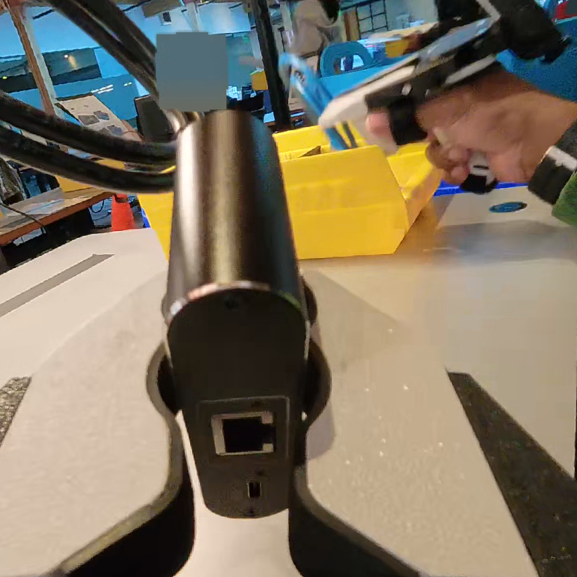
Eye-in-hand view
<question>Depth to the spot at (287, 66), please. Give it in cm. Tell me briefly.</question>
<answer>About 61.3 cm.</answer>
<question>What's the range from the camera to the spot at (201, 453)? Give it in cm. Tell me briefly.</question>
<answer>Maybe 10.1 cm.</answer>
<question>What's the distance to the spot at (162, 432) from the camera position? Give it in cm. Tell me briefly.</question>
<answer>Approximately 7.9 cm.</answer>
<question>Roughly how far is the spot at (287, 66) from the spot at (274, 126) in the actual scene? Give it in cm. Tell me briefly.</question>
<answer>About 113.6 cm apart.</answer>
<question>Which of these is closer to the viewer: the spot at (274, 126) or the spot at (278, 501)? Tell me briefly.</question>
<answer>The spot at (278, 501) is the nearer one.</answer>
<question>What's the depth of the spot at (315, 52) in this frame? Give it in cm. Tell me briefly.</question>
<answer>That's 267.7 cm.</answer>
<question>Please tell me the depth of the spot at (539, 385) as seen from the camera. Give it in cm. Tell me briefly.</question>
<answer>About 28.9 cm from the camera.</answer>
